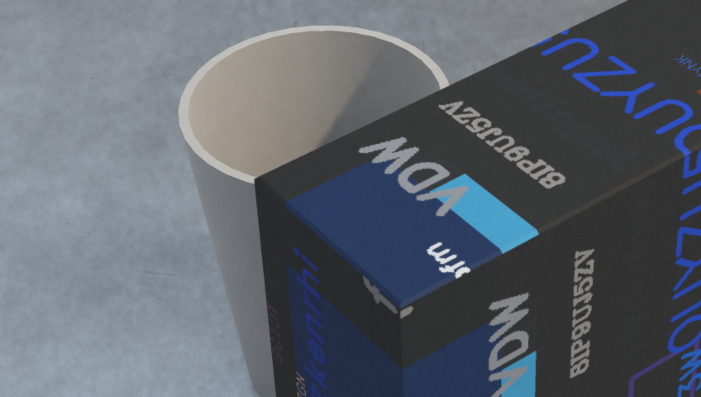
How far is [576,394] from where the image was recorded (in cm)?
42.8

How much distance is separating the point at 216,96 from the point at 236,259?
0.055 meters

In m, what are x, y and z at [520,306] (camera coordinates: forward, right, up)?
(0.397, 0.036, -0.023)

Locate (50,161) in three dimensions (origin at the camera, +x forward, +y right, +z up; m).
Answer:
(0.738, -0.119, 0.015)

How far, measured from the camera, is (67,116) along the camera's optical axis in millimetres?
760

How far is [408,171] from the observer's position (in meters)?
0.404

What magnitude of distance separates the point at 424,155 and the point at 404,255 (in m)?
0.033

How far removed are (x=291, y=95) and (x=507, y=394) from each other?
224 millimetres

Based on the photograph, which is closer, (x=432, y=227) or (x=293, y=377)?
(x=432, y=227)

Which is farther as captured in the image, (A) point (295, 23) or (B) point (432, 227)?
(A) point (295, 23)

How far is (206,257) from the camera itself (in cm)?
68.9

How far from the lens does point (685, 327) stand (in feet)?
1.451

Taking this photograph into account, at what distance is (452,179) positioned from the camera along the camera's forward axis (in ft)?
1.317

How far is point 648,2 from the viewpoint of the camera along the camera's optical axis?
0.450 metres

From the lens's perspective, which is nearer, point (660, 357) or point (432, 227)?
point (432, 227)

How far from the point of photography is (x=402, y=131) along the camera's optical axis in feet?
1.362

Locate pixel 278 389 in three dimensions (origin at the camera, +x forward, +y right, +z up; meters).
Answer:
(0.446, -0.017, -0.046)

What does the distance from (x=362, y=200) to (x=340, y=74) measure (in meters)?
0.217

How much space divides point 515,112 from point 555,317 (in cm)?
4.8

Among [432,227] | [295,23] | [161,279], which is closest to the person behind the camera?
[432,227]

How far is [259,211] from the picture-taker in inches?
16.17

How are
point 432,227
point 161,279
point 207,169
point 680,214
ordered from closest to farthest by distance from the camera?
point 432,227 → point 680,214 → point 207,169 → point 161,279

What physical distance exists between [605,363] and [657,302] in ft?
0.061
